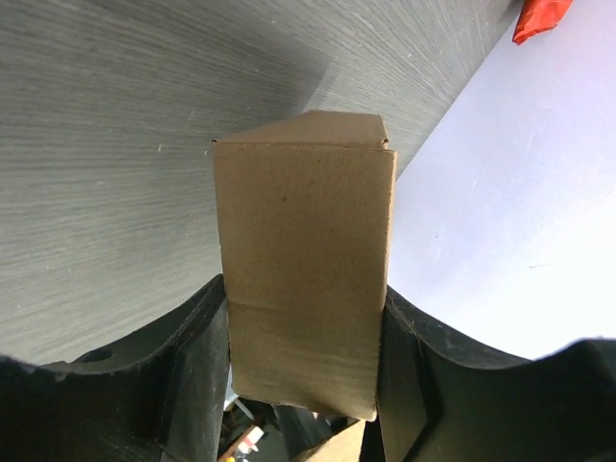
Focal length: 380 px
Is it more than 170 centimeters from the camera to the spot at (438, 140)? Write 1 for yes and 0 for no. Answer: 0
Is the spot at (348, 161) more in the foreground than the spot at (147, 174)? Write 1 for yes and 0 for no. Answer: 1
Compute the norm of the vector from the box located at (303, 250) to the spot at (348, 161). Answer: I get 2.9 centimeters.
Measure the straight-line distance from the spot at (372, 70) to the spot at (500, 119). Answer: approx 49.1 centimeters
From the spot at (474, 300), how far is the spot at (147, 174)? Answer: approx 74.8 centimeters
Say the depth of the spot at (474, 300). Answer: Around 78.2 centimeters.
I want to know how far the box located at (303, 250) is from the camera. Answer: It's roughly 11.0 centimeters from the lens.
